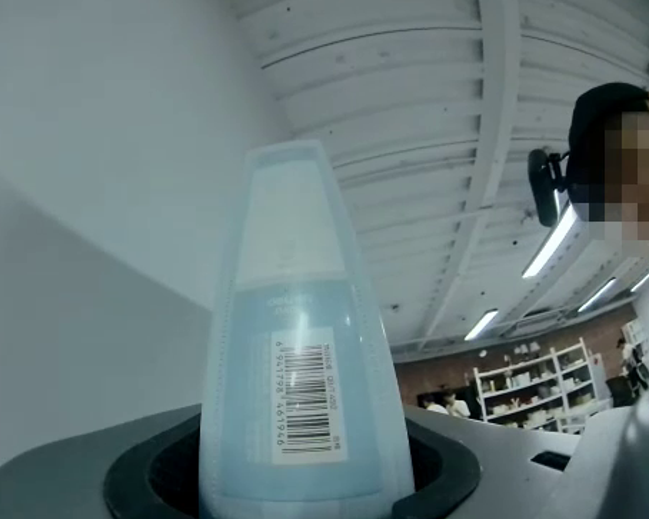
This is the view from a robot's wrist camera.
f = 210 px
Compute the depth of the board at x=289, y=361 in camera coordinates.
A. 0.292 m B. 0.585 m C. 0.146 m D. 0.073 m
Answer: D
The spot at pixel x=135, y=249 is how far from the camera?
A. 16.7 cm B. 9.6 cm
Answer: A
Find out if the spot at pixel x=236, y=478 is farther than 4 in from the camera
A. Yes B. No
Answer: B
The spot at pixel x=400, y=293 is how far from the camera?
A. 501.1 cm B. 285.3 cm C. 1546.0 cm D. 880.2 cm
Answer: B
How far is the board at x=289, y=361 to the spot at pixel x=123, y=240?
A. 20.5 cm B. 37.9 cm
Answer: A
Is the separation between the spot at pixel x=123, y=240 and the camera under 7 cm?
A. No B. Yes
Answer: A
